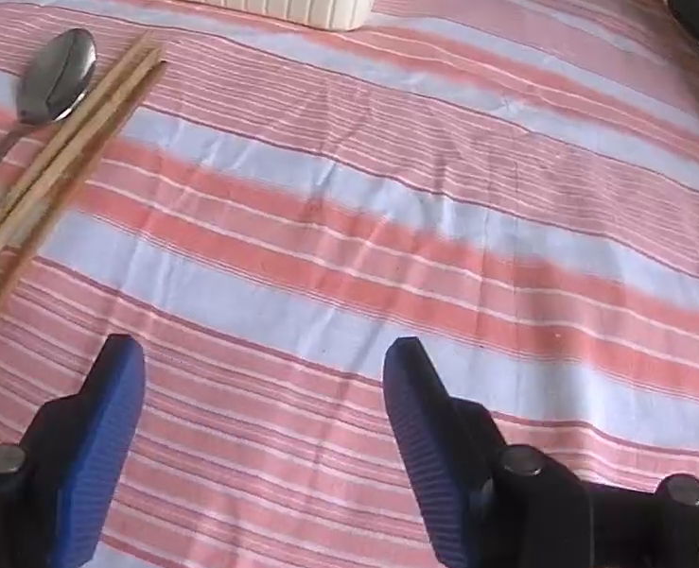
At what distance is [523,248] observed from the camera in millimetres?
261

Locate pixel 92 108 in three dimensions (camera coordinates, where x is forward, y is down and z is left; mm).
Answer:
(257, -85, 126)

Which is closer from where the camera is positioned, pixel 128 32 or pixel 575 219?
pixel 575 219

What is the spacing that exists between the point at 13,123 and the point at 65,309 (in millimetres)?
122

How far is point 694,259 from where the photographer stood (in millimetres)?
282

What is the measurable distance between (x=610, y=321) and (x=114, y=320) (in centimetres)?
20.3

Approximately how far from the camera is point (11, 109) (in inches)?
9.89

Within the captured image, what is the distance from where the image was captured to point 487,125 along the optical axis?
0.32m

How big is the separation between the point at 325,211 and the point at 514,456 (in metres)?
0.18

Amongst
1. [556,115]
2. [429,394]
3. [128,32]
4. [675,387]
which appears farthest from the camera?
[556,115]

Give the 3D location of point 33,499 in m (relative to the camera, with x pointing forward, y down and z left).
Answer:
(0.067, 0.031, 0.041)

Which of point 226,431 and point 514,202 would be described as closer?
point 226,431

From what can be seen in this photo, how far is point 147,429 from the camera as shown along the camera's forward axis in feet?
0.56

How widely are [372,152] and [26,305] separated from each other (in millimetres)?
177

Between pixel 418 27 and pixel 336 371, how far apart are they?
0.925 feet

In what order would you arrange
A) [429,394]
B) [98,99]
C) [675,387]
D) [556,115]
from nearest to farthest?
[429,394] → [675,387] → [98,99] → [556,115]

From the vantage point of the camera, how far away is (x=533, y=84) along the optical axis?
366 mm

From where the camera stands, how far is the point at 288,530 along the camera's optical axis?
0.526 ft

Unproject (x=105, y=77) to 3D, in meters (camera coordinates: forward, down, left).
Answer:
(0.272, -0.107, 0.128)

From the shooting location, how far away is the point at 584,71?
15.57 inches

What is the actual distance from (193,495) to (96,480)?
8.6 centimetres

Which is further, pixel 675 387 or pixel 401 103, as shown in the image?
pixel 401 103

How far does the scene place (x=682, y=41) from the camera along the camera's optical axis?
0.53 metres
